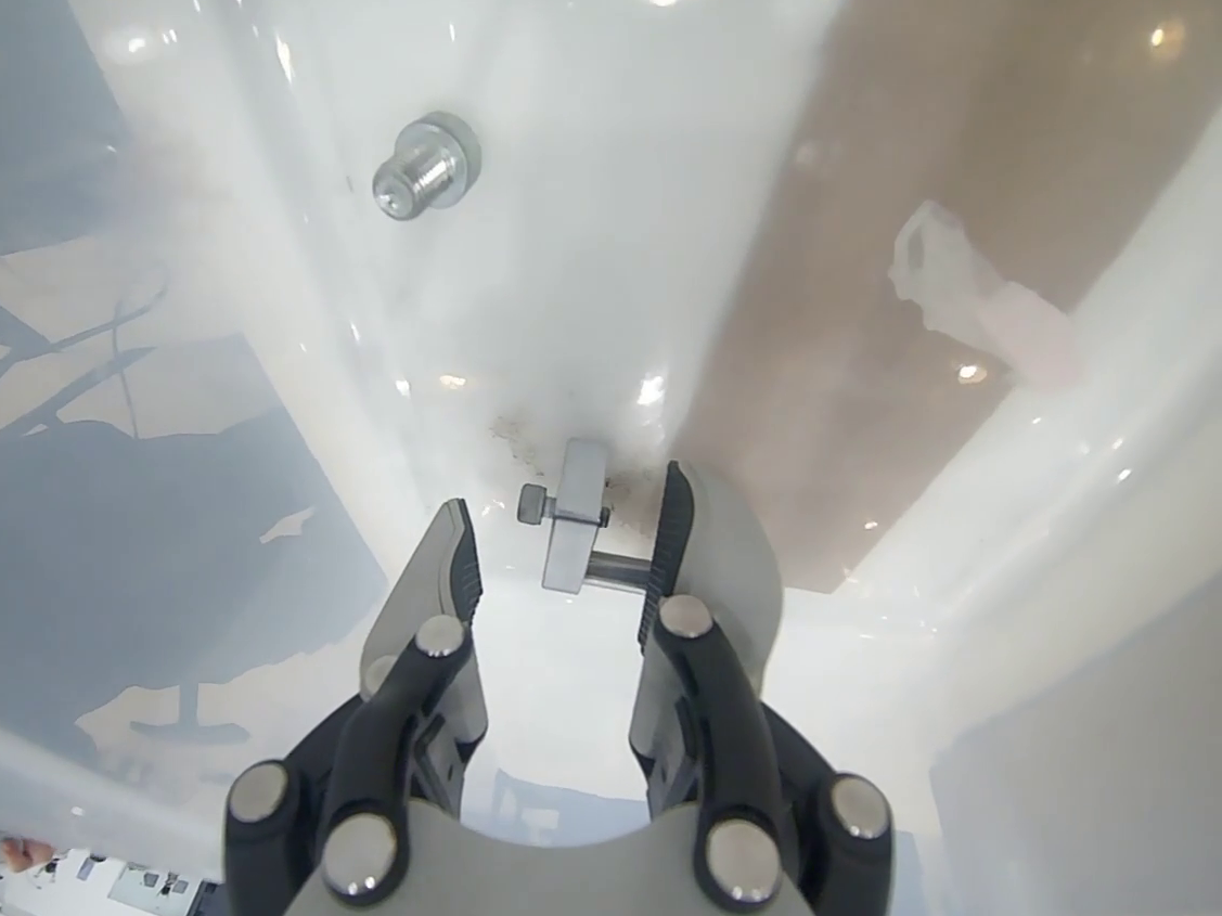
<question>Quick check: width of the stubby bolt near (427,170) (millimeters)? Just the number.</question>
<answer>13</answer>
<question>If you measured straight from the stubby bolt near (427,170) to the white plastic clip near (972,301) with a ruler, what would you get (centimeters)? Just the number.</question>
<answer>9.7</answer>
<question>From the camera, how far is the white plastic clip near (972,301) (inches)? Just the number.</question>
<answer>3.6</answer>
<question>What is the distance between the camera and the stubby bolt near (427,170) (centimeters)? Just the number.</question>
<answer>7.8</answer>
